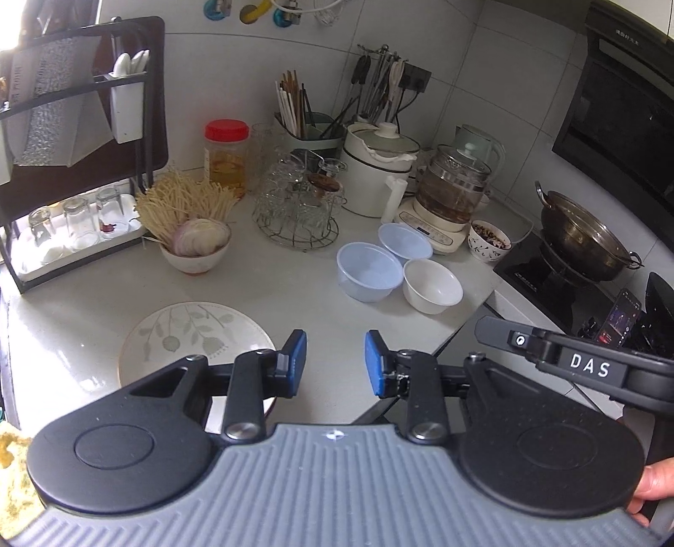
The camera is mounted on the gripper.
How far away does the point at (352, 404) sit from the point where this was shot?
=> 38.5 cm.
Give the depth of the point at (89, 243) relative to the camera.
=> 43.9 cm.
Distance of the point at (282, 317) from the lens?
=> 46.6 cm.
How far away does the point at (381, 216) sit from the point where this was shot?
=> 75.9 cm.
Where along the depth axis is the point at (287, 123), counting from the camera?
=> 64.5 cm.
